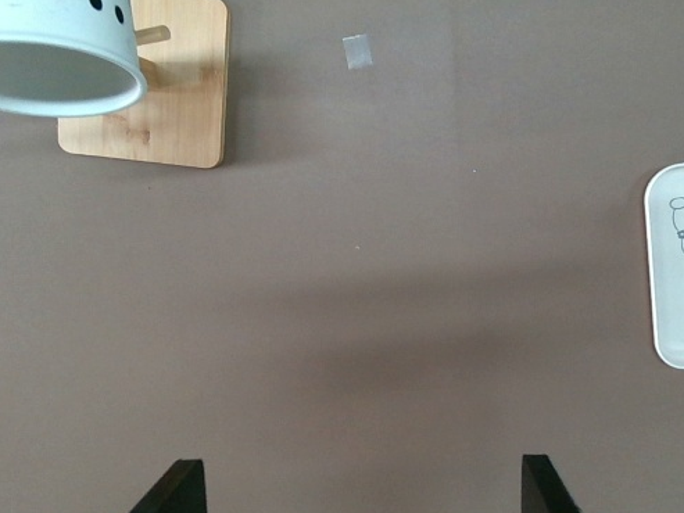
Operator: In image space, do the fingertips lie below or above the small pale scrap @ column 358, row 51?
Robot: below
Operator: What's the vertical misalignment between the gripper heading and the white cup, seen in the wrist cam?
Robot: up: 165 millimetres
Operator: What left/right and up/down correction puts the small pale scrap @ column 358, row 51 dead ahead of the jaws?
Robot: left: 32 millimetres and up: 239 millimetres
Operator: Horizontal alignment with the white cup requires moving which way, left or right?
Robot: left
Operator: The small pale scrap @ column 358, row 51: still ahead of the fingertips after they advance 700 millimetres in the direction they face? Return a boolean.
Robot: false
